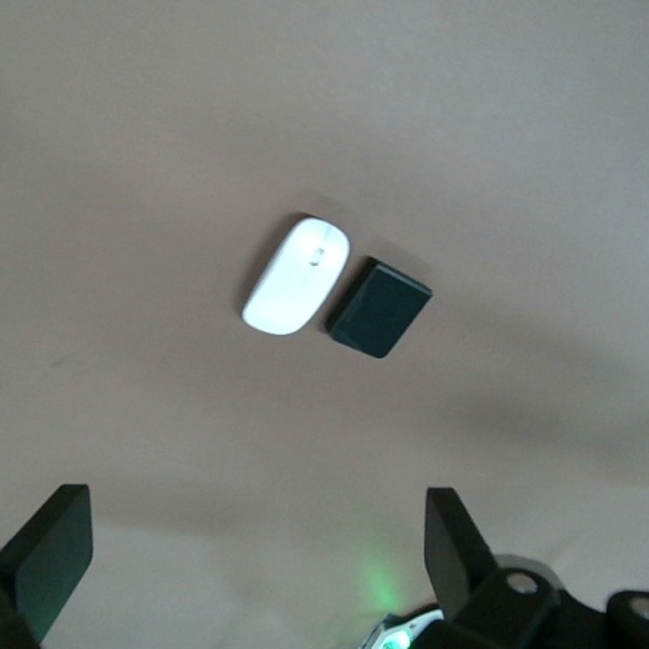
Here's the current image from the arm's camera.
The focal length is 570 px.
**In the wrist view, how should the gripper be shifted to sit in line with the phone at x=379, y=309? Use cm. Positive means left and down.**
-8.7, -2.6

**how far should the hand go to the side and up or down to be in front of the mouse at x=295, y=278
Use cm. Positive means left and down.**
-1.1, -5.5

**How far is the phone at x=379, y=309 from where the picture was taken? Use cm.**
51.4

**Report the depth value at the mouse at x=295, y=278. Use cm.**
47.1

